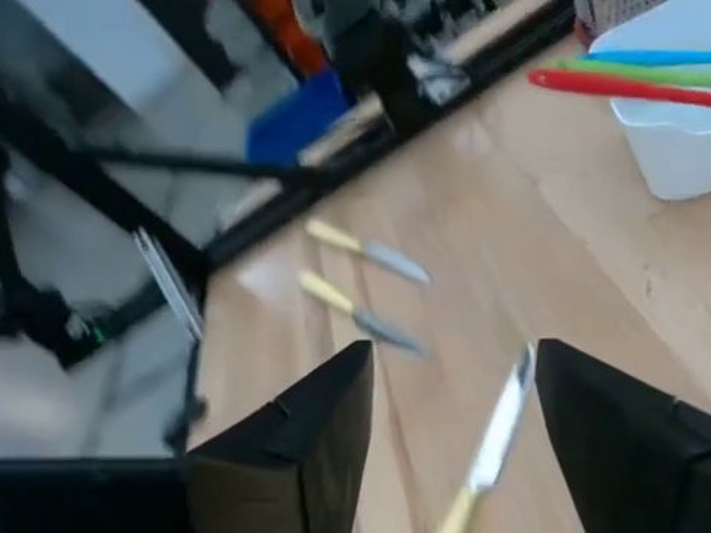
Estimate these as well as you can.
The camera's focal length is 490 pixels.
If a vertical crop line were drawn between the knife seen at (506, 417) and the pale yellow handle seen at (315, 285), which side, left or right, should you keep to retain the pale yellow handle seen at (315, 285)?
left
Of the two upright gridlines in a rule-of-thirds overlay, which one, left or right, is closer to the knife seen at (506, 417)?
right
